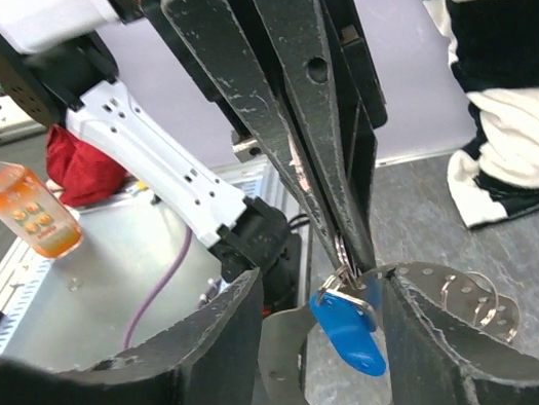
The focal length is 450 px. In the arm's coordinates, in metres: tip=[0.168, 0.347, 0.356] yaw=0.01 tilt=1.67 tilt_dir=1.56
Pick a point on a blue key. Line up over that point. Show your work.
Blue key: at (345, 322)
Going straight down, the gripper lands at: (338, 323)
Gap right in the image ~ 0.002 m
Gap up in the image ~ 0.001 m
Image right, in the arm's axes = (cos(yaw), sin(yaw)) = (cos(0.01), sin(0.01)) = (1.000, 0.010)
Image up, in the arm's axes = (-sin(yaw), cos(yaw)) = (-0.010, 1.000)
Move = gap right * image right + gap up * image up = 0.002 * (1.000, 0.010) + 0.001 * (-0.010, 1.000) = (0.002, 0.001) m
New position = tip + move = (0.168, 0.347) + (0.002, 0.001) = (0.170, 0.348) m
Length of the move = sqrt(0.002**2 + 0.001**2) = 0.002 m
Lined up before moving (within 0.02 m)? 0.002 < 0.02, so yes
